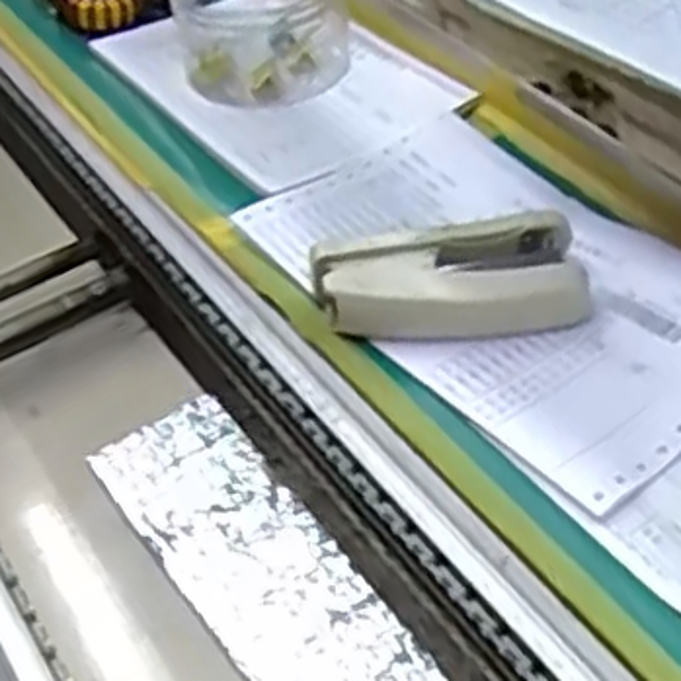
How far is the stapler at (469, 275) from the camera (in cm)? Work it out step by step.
Edges: (319, 305), (583, 264)
Real size ~ 11.9 cm
Apparent size = sqrt((583 - 319)**2 + (305 - 264)**2) = 267 px
Focal length ~ 1140 px
Distance = focal length * real size / apparent size = 1140 * 11.9 / 267 = 50.8 cm
